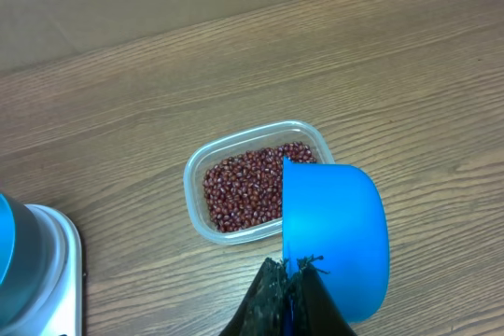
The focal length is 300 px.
**Operator question: is the scale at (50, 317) on the right of the gripper?**
no

**how far forward must the claw go to be level with the bowl at (273, 134)
Measure in inches.**
Something like 10.4 in.

**Exercise: find the lateral displacement from the fingertips to the bowl at (273, 134). Measure in inches.**
Maybe 1.1 in left.

**Measured only along the gripper's pointing direction, how far away from the fingertips is the scale in inches?**
Still 5.8 in.

